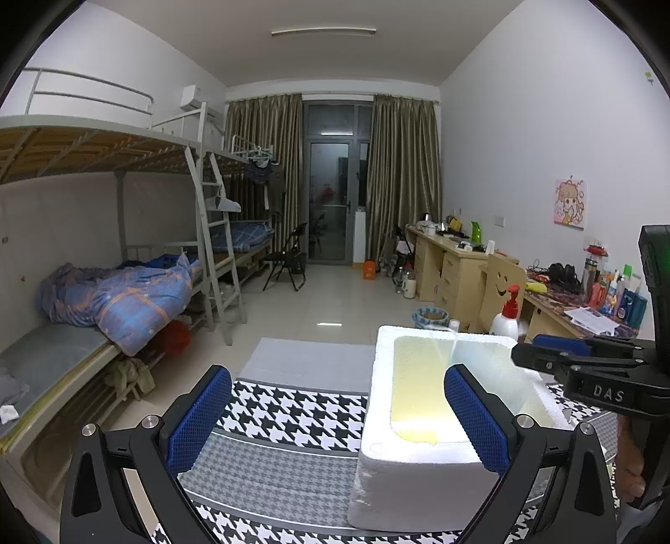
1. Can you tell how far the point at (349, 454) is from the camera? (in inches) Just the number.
10.7
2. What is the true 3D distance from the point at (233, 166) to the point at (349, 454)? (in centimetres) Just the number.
289.5
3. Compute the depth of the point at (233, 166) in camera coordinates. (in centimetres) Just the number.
242.0
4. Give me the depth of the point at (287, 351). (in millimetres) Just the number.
489
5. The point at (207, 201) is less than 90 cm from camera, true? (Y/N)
N
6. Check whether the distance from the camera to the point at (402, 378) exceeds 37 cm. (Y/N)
N
